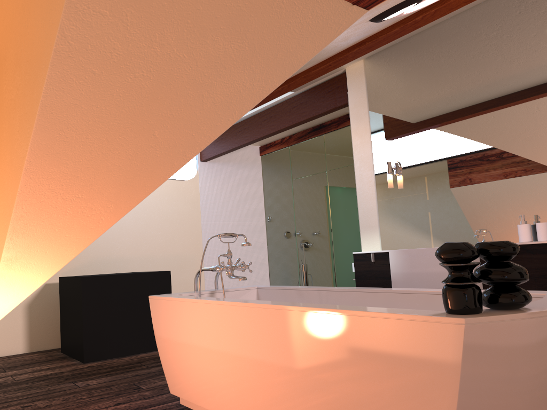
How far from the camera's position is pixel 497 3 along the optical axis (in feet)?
10.5

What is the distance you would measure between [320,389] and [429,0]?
5.67 feet

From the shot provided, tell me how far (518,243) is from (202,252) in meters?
4.29

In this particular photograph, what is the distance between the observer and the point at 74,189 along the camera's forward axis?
159cm

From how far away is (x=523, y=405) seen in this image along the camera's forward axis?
4.41 ft

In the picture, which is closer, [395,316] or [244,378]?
[395,316]

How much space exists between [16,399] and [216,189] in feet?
12.6

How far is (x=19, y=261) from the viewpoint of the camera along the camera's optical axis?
6.00 ft

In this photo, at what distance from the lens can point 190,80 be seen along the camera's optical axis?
4.53 feet

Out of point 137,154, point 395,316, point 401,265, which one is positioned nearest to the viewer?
point 395,316

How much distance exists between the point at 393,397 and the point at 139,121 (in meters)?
1.15

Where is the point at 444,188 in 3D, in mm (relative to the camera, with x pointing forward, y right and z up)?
(3470, 1255, 262)

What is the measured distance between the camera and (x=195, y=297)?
254 centimetres

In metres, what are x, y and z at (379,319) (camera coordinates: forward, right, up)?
(1.49, 0.33, -0.30)

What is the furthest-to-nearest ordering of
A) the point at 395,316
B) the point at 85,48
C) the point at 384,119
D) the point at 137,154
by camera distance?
the point at 384,119
the point at 137,154
the point at 395,316
the point at 85,48

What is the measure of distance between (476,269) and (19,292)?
5.93ft

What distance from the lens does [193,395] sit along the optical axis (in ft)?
8.35

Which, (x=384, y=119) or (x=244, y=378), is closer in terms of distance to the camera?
(x=244, y=378)

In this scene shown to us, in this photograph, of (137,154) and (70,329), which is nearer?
(137,154)

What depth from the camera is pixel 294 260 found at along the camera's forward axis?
645cm

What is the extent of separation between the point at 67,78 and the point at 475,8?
3094mm

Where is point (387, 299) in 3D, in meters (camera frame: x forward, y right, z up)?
(2.33, 0.56, -0.37)

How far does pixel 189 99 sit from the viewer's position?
1.44 metres
